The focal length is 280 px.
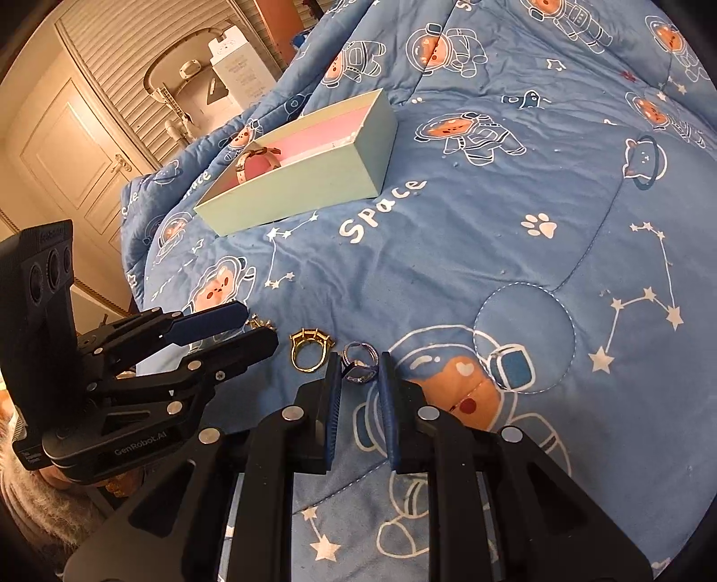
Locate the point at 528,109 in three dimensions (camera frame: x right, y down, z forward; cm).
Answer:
(17.5, -18.3, 19.7)

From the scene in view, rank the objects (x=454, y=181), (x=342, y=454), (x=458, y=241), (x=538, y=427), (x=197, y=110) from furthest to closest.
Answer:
(x=197, y=110)
(x=454, y=181)
(x=458, y=241)
(x=342, y=454)
(x=538, y=427)

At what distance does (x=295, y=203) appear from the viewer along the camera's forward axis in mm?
222

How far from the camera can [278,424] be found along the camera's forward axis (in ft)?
0.239

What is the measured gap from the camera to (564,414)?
77 millimetres

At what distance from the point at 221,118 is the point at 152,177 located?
1.018m

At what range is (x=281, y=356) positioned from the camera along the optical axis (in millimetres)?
149

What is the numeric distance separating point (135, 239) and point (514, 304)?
0.553m

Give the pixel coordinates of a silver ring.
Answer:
[360,363]

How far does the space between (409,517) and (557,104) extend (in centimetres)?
36.4

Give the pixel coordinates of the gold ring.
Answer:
[309,352]

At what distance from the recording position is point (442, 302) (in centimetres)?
13.1

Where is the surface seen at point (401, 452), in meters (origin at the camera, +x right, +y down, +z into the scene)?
(0.012, 0.046, 0.067)

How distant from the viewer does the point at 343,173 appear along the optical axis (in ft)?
0.620

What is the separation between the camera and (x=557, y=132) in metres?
0.161

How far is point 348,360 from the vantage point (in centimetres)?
13.2

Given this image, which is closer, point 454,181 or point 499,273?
point 499,273

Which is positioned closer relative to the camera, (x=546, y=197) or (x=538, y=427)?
(x=538, y=427)

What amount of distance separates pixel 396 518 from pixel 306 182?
0.219 m
